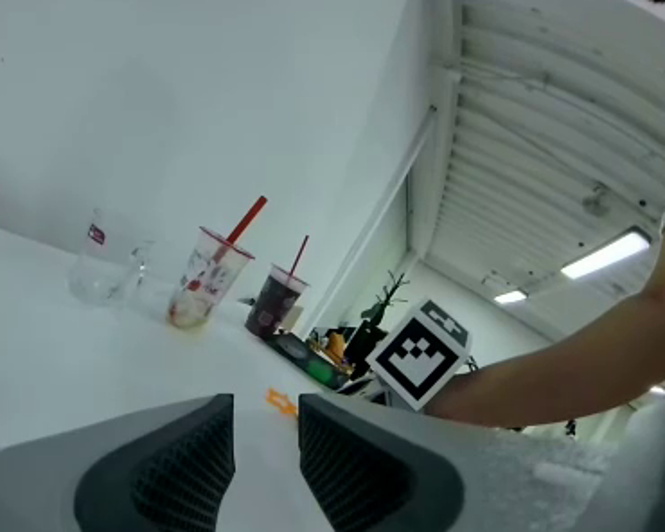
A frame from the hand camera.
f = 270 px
- How much distance separates the camera from the surface at x=290, y=96? Use a full sentence.
- The estimated depth of the surface at x=290, y=96 from the camera is 26.5 inches.
- How much distance separates the camera from the surface at x=159, y=480? Use a full sentence.
- The estimated depth of the surface at x=159, y=480 from the camera is 2.1 inches.
- How much distance separates the camera from the surface at x=123, y=81? Use a full sentence.
- The estimated depth of the surface at x=123, y=81 from the camera is 12.4 inches.
- How much distance separates the camera from the surface at x=295, y=9? Use a full sentence.
- The estimated depth of the surface at x=295, y=9 from the camera is 20.9 inches.
- How much distance separates the camera from the surface at x=324, y=493? Use a full sentence.
- The estimated depth of the surface at x=324, y=493 from the camera is 3.6 inches.
- How much distance separates the camera from the surface at x=133, y=401? Use a full sentence.
- The estimated depth of the surface at x=133, y=401 from the camera is 6.7 inches.
- i need the depth for the surface at x=112, y=448
Use a full sentence.
- Looking through the camera, the surface at x=112, y=448 is about 2.0 inches away.
